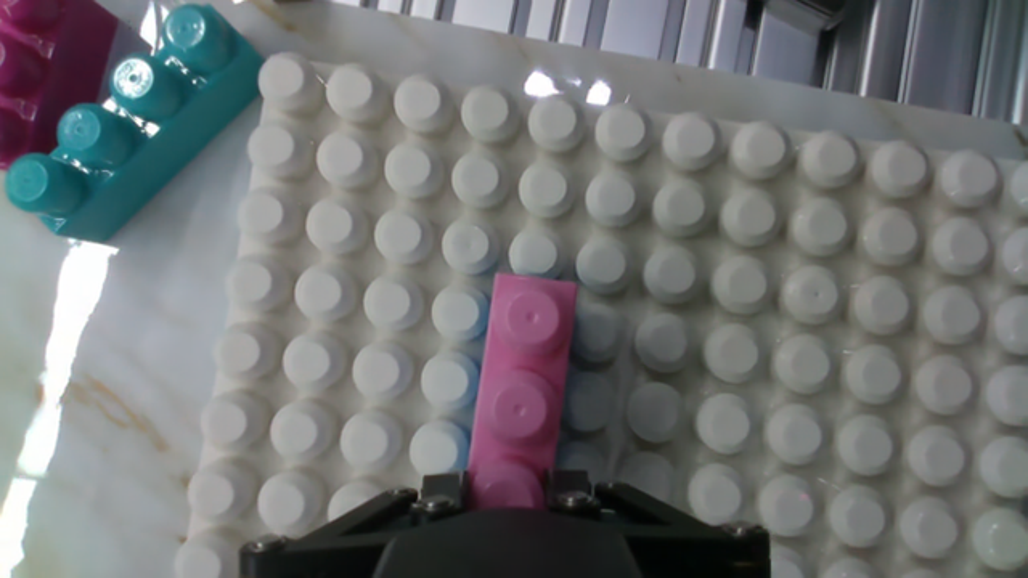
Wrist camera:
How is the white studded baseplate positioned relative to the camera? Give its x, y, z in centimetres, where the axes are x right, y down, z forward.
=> 12.7, -0.9, 33.6
